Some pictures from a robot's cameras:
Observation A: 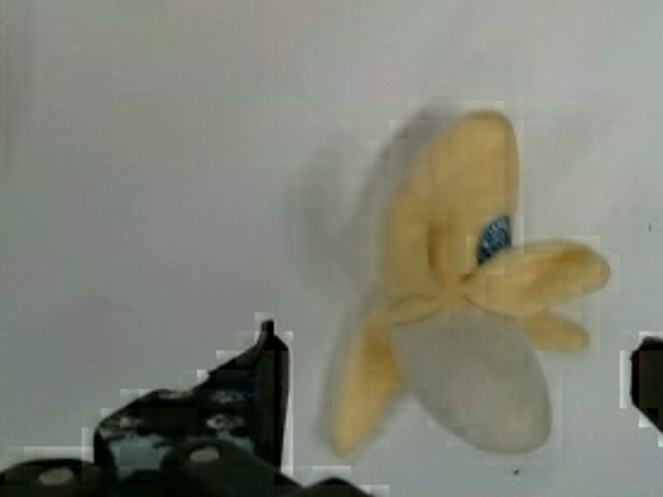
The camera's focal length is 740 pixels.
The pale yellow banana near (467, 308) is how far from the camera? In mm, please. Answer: Approximately 252mm
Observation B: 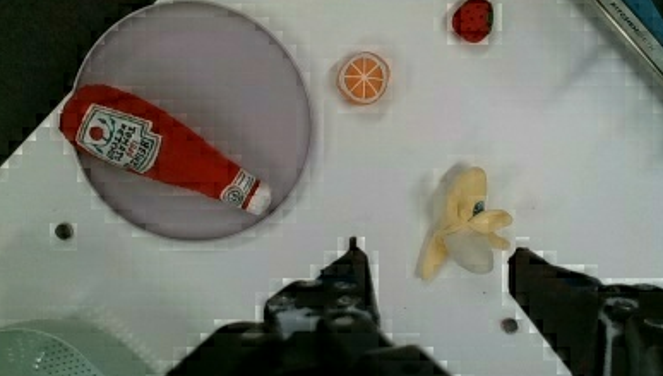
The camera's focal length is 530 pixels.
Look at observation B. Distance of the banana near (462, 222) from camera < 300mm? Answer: No
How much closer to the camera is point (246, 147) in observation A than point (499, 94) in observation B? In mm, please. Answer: 301mm
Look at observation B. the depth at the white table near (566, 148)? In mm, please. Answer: Approximately 571mm
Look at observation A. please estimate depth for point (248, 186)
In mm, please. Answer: Approximately 272mm
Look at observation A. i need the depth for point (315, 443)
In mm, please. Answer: Approximately 265mm
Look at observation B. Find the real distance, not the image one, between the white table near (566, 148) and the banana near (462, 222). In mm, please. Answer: Approximately 139mm
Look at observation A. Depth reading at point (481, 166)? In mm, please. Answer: Approximately 254mm
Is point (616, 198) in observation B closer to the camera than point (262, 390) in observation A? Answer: No
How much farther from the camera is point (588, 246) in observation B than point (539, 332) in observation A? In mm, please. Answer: 305mm
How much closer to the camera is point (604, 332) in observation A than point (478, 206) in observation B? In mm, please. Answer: 301mm
